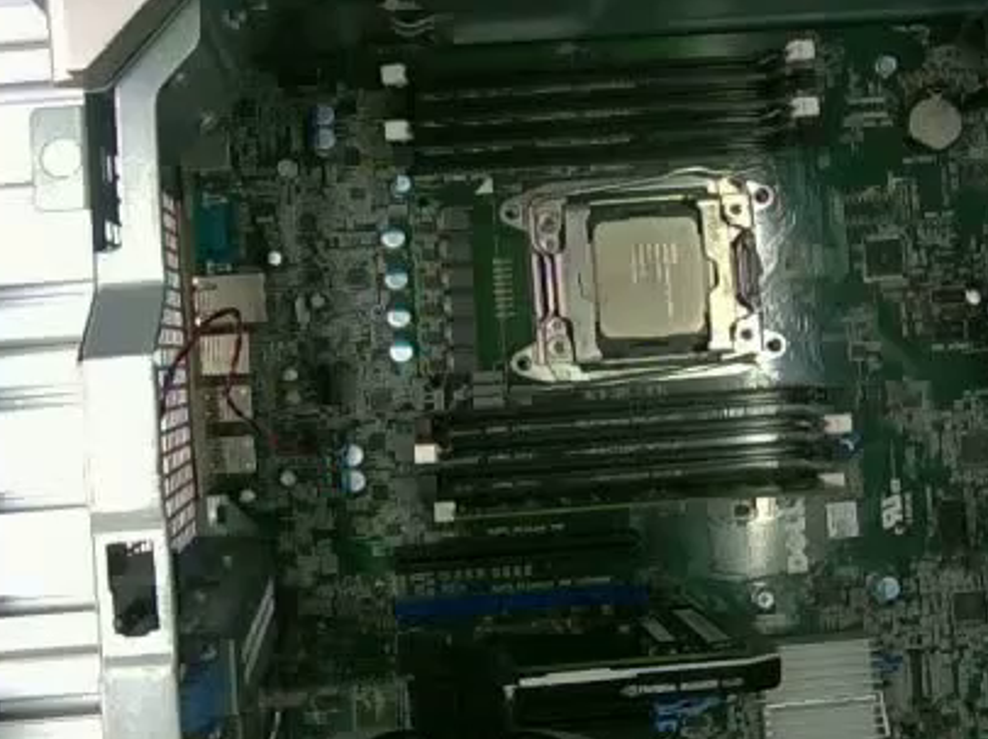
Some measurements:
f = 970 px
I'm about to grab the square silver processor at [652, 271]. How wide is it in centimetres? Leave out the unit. 4.1
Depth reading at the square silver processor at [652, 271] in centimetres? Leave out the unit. 35.3
